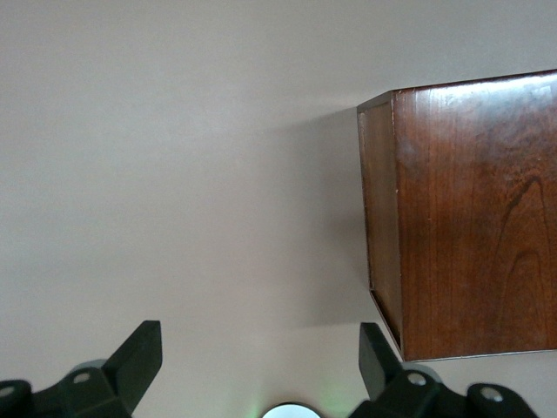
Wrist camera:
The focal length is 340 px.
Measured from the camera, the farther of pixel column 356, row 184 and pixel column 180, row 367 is pixel column 180, row 367.
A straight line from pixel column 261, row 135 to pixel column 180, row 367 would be 50.2 centimeters long.
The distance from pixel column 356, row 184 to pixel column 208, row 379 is 50.2 centimeters.
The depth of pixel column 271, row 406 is 71.2 centimeters.
